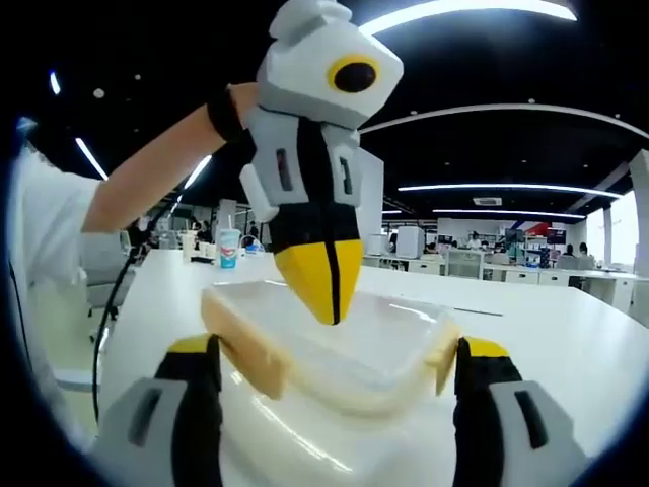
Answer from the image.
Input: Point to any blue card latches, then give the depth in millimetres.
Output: I can't tell, because I don't see any blue card latches.
